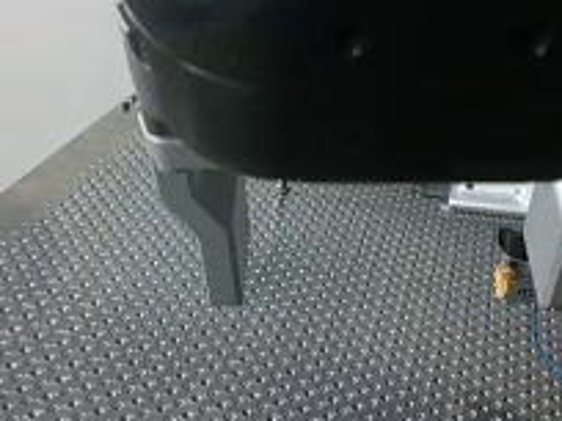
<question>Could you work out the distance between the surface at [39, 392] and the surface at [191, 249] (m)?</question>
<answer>0.24 m</answer>
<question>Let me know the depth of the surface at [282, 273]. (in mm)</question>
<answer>808 mm</answer>
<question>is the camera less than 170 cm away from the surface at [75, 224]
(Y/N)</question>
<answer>Y</answer>
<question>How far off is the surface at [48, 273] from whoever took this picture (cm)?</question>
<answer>75 cm</answer>
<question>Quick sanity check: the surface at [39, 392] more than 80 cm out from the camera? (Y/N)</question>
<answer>N</answer>
